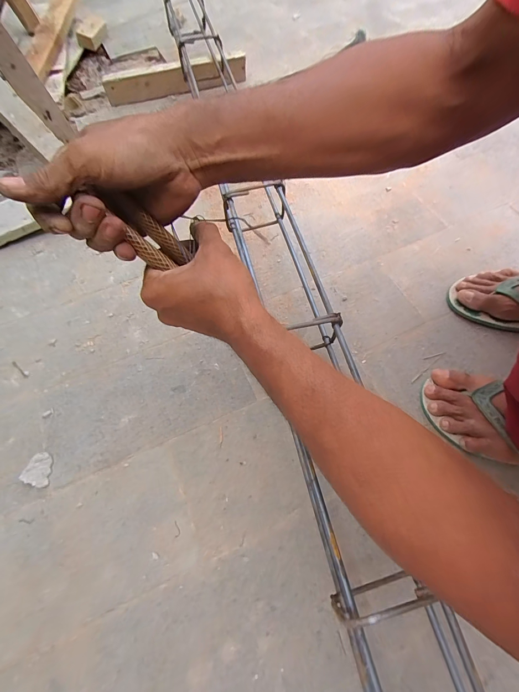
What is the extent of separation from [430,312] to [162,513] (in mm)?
494

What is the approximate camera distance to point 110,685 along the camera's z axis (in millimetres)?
320

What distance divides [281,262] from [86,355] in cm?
36.5

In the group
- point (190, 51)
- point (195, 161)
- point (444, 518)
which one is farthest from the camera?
point (190, 51)

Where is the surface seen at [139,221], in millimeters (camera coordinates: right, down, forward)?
(-108, -112, 276)

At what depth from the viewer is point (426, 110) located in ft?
0.823

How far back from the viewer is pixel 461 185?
62.3 cm

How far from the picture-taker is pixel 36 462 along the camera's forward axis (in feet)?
1.337

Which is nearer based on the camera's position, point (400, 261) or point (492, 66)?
point (492, 66)

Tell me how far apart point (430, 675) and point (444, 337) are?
402mm

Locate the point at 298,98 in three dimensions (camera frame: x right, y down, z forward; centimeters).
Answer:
(3.1, -19.4, 24.2)

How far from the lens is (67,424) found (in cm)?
44.3

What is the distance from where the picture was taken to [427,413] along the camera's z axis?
42.2 centimetres

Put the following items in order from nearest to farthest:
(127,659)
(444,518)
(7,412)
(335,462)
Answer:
1. (444,518)
2. (335,462)
3. (127,659)
4. (7,412)

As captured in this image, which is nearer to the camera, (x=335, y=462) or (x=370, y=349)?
(x=335, y=462)

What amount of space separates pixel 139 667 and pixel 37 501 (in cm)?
22.5

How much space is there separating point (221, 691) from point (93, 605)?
0.164 metres

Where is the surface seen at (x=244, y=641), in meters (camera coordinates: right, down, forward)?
(-0.016, 0.316, 0.330)

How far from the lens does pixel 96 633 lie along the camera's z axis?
0.338 meters

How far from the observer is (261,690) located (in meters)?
0.312

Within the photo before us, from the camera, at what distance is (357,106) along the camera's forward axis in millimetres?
246

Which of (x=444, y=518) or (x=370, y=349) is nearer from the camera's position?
(x=444, y=518)

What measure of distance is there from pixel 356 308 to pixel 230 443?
0.295 metres
